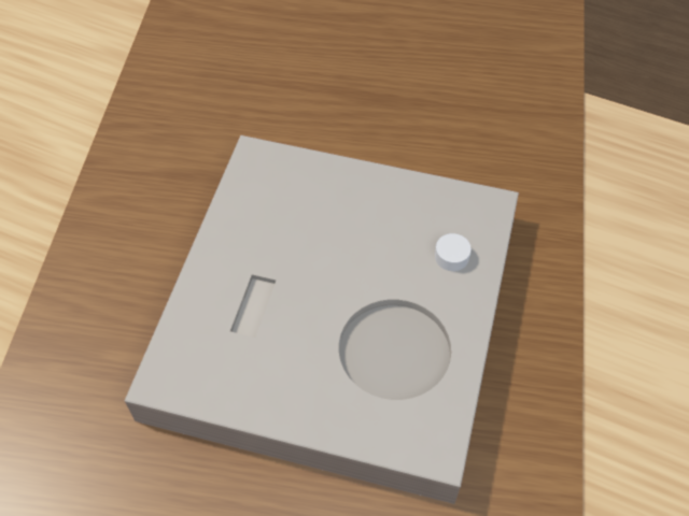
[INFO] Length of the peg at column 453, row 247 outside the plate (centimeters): 0.8
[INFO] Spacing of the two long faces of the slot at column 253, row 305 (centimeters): 1.2
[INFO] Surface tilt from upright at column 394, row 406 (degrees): 90
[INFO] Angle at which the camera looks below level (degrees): 57
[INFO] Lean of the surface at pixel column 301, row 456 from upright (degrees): 0
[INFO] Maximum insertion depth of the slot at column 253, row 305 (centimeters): 0.4
